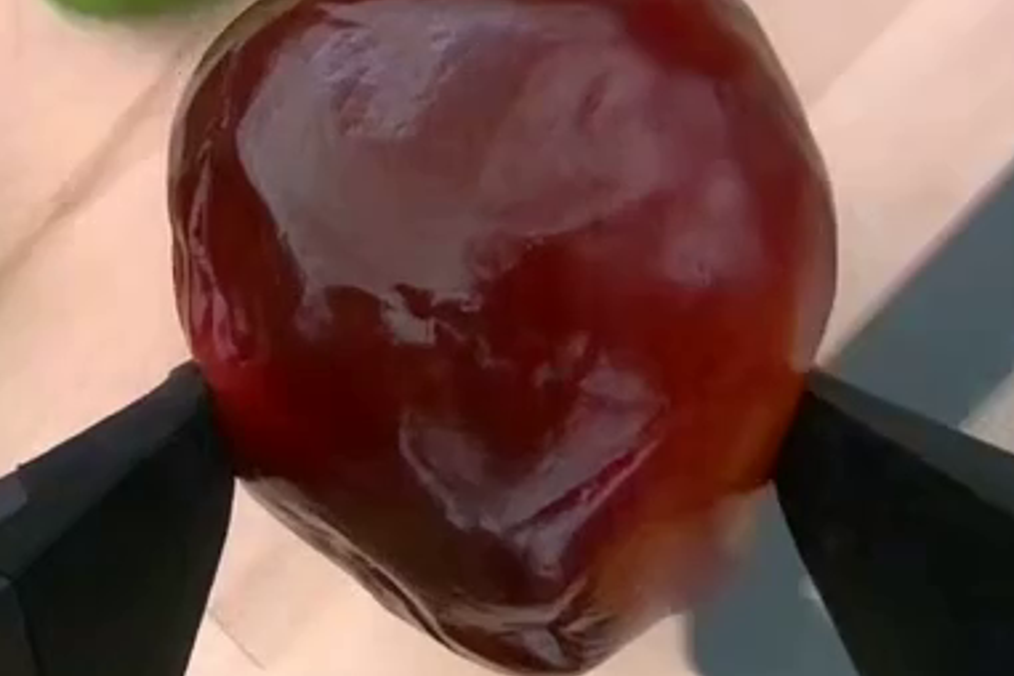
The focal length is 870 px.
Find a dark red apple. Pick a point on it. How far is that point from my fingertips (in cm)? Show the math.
Where the fingertips would meet: at (501, 414), depth ≈ 11.0 cm
Dark red apple: at (501, 296), depth ≈ 8.2 cm
Forward = object depth - fingertip depth = 8.2 - 11.0 = -2.8 cm
Right of the fingertips ≈ -0.2 cm
Down from the fingertips ≈ -1.6 cm
Total distance = √(forward² + right² + down²) = √((-2.8)² + (-0.2)² + (-1.6)²) = 3.2 cm
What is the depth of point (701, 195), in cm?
8.3
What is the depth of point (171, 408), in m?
0.09
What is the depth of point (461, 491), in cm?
8.5
